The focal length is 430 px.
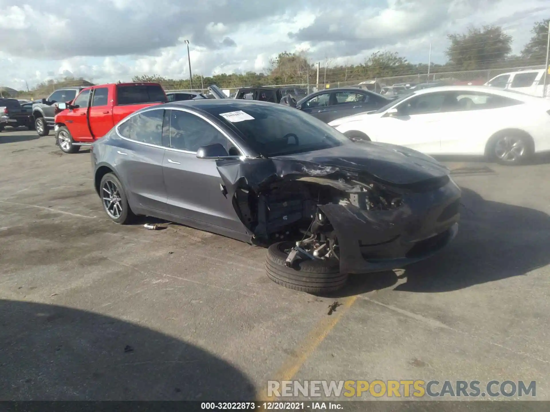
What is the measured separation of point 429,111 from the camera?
8.45 metres

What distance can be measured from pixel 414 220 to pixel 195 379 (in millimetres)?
2057

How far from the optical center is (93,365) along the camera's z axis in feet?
9.66

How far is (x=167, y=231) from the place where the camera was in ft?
18.4

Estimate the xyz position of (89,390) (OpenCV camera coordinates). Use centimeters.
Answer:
(-115, 115, 270)

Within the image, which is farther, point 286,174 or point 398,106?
point 398,106

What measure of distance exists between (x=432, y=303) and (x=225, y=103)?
3167 millimetres

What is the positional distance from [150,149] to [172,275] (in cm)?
169

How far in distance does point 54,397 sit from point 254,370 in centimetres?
123

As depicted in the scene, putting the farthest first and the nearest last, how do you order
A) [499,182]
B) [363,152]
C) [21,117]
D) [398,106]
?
1. [21,117]
2. [398,106]
3. [499,182]
4. [363,152]

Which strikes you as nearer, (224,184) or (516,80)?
(224,184)

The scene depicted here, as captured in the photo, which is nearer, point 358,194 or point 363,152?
point 358,194

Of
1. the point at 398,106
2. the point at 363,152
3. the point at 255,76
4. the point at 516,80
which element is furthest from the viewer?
the point at 255,76

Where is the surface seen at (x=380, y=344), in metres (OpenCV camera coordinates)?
(0.74, 0.97, 3.04)

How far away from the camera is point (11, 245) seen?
17.6ft

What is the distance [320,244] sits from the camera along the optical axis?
3787 millimetres

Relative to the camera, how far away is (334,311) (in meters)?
3.50

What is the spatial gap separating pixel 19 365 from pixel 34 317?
0.72 metres

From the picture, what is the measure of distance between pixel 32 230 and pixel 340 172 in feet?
14.9

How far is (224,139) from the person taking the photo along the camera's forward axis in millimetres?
4387

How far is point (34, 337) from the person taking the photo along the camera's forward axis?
10.8 feet

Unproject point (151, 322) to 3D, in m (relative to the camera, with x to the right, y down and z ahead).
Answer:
(-0.98, 0.93, 3.44)

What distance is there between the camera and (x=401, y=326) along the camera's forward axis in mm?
3240
